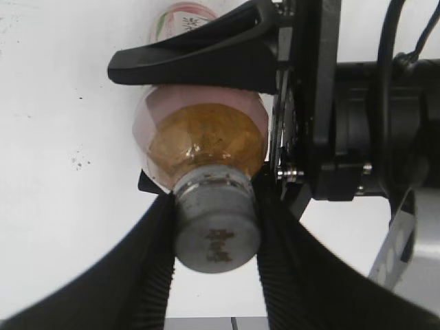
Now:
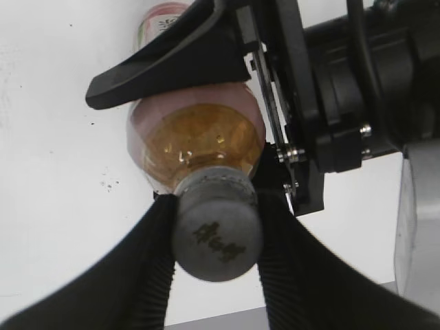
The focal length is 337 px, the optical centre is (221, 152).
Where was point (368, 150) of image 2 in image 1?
[361, 188]
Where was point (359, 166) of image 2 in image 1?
[351, 199]
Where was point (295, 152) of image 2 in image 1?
[294, 172]
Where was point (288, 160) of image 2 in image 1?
[286, 179]
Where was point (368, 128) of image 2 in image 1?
[370, 167]
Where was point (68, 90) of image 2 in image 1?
[66, 58]
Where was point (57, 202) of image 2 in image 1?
[19, 168]
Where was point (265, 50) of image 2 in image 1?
[290, 72]
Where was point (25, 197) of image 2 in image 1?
out of view
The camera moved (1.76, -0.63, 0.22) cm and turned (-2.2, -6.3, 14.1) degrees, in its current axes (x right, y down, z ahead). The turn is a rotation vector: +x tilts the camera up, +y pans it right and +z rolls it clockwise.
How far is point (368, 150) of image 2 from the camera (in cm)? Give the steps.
Match in image 1: (361, 188)
Lens distortion: small
With the camera's turn undone = (361, 188) rotated by (2.2, 6.3, -14.1) degrees = (409, 135)
Parallax in x = 409 - 368 = 41 px
Pixels from centre = 409 - 221 = 188 px
Depth = (focal length * move right - pixels from centre * move ahead) / parallax = (337 * 1.76 - 188 * 0.22) / 41 = (593.12 - 41.36) / 41 = 551.76 / 41 = 13.5 cm
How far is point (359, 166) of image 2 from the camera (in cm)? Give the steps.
Match in image 1: (351, 199)
Lens distortion: small
With the camera's turn undone = (351, 199) rotated by (2.2, 6.3, -14.1) degrees = (401, 149)
Parallax in x = 401 - 359 = 42 px
Pixels from centre = 401 - 221 = 180 px
Depth = (focal length * move right - pixels from centre * move ahead) / parallax = (337 * 1.76 - 180 * 0.22) / 42 = (593.12 - 39.6) / 42 = 553.52 / 42 = 13.2 cm
